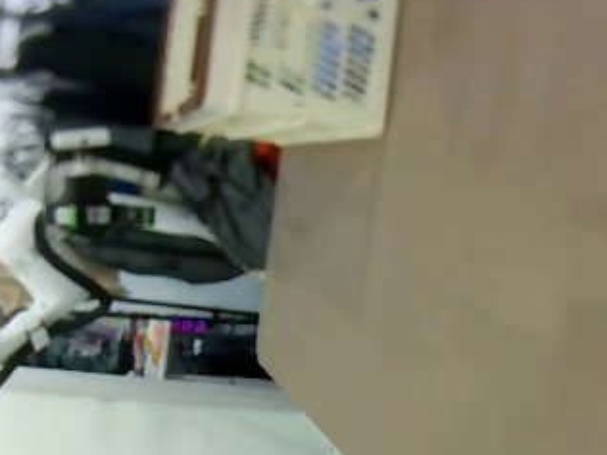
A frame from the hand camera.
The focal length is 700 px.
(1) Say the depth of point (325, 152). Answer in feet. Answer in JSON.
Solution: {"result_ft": 3.0}
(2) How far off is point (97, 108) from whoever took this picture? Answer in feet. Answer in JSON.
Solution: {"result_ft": 5.4}
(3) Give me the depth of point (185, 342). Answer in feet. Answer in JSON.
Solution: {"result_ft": 8.5}
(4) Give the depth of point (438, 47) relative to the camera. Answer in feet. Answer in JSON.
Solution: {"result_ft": 2.2}
